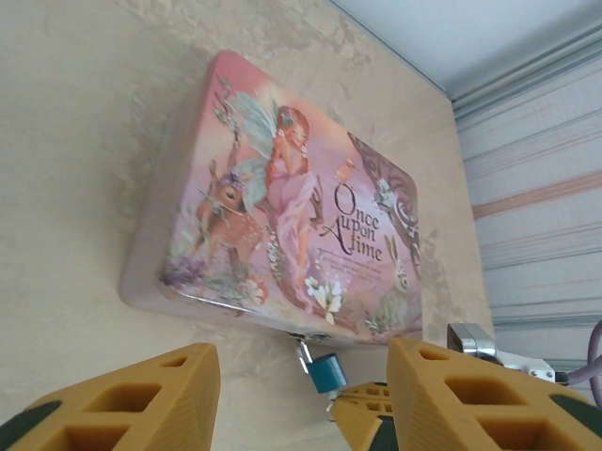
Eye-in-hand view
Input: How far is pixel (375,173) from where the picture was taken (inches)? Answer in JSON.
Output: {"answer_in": 13.4}
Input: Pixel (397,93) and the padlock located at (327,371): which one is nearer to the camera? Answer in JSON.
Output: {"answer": "padlock located at (327,371)"}
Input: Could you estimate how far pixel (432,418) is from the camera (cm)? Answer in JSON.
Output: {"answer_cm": 6.6}
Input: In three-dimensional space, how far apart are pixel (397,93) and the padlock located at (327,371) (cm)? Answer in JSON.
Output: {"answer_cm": 49.0}
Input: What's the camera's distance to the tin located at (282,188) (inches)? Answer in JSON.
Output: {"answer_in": 10.2}
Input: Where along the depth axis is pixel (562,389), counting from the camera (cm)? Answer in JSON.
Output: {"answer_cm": 6.6}
